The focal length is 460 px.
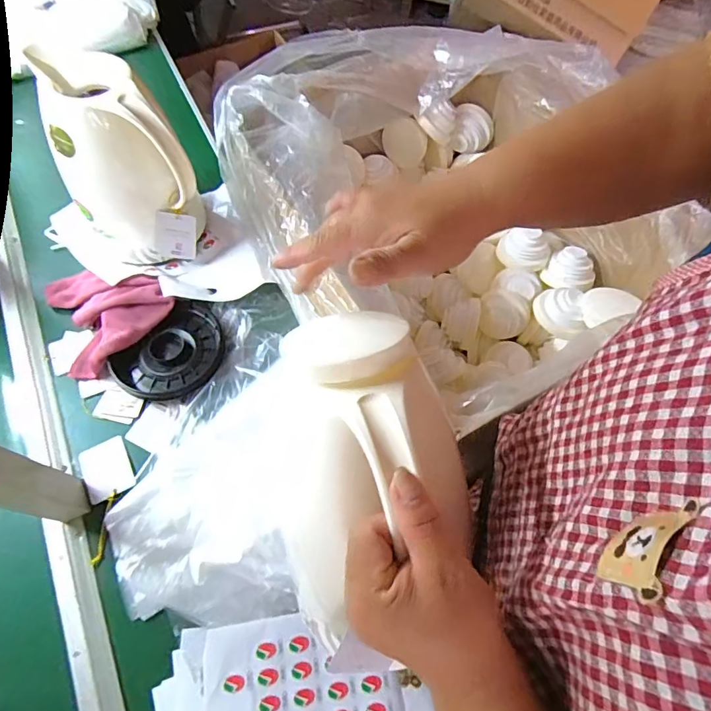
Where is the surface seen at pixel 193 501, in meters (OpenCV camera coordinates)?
(-0.183, 0.165, 0.524)

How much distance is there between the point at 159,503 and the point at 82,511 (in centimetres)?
8.6

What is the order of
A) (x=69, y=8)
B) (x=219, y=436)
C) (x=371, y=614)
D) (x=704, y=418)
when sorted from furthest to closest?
(x=69, y=8) > (x=219, y=436) > (x=371, y=614) > (x=704, y=418)

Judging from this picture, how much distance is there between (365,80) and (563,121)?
0.535m

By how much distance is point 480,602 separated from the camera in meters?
0.234

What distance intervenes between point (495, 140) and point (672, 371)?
782 mm

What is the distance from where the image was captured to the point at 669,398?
21.5 cm

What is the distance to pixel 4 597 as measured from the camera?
0.517 meters

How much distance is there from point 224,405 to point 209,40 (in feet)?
7.706

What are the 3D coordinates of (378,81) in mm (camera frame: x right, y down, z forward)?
(37, -438, 740)

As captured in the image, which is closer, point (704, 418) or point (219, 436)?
point (704, 418)

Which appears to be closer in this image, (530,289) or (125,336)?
(125,336)

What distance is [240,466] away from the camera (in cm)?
53.6

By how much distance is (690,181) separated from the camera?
1.051 feet

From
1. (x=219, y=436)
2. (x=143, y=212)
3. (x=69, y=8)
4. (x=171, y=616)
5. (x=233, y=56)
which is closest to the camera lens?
(x=171, y=616)

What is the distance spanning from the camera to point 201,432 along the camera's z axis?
0.557 meters

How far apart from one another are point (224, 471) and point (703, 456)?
1.517 ft

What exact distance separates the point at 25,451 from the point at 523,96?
0.859 meters

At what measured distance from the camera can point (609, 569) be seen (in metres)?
0.192

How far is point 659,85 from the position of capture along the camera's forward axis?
0.287 m

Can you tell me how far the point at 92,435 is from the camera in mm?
569

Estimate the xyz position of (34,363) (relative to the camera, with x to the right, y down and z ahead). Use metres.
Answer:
(-0.427, 0.010, 0.613)

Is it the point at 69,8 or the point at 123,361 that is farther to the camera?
the point at 69,8
